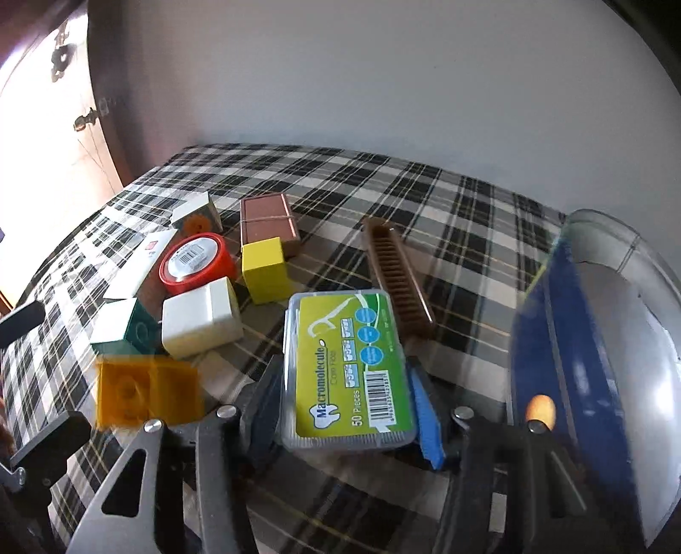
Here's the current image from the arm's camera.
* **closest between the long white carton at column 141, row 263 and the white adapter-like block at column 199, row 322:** the white adapter-like block
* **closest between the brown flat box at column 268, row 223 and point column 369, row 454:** point column 369, row 454
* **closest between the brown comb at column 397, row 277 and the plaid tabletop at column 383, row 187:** the brown comb
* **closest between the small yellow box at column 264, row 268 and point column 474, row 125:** the small yellow box at column 264, row 268
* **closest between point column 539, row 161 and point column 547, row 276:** point column 547, row 276
